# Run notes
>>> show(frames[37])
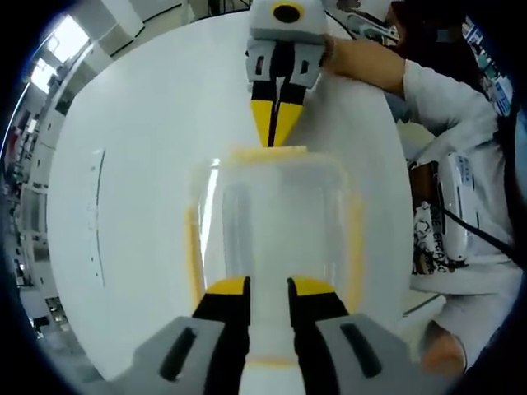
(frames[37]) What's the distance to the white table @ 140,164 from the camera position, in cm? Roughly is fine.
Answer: 22 centimetres
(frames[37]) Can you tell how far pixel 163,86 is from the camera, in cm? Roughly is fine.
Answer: 25 centimetres
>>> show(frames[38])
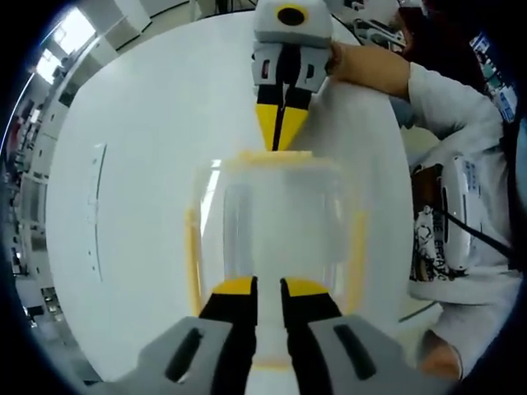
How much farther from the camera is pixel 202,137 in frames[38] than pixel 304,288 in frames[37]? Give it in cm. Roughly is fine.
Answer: 13 centimetres
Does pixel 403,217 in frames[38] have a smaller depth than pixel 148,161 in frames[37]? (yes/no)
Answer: yes
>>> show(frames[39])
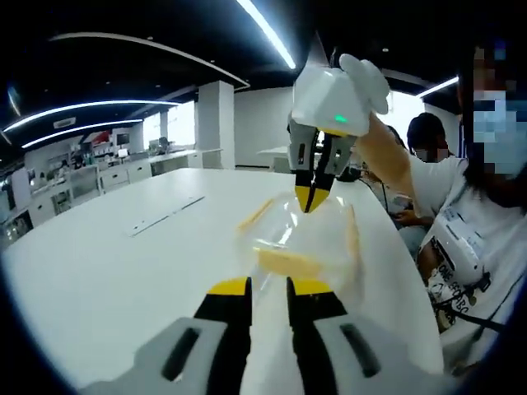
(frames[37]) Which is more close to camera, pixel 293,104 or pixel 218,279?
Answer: pixel 293,104
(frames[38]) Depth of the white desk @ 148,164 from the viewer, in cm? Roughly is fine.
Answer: 22 centimetres
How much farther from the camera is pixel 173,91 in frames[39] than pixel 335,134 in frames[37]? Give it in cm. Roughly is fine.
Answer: 363 centimetres
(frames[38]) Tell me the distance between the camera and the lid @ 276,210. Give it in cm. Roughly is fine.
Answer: 20 centimetres
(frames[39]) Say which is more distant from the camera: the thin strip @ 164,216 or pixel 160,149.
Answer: pixel 160,149
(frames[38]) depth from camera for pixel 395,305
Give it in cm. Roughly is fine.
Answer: 17 centimetres
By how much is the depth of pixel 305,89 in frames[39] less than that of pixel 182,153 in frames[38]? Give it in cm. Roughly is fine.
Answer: 9 centimetres
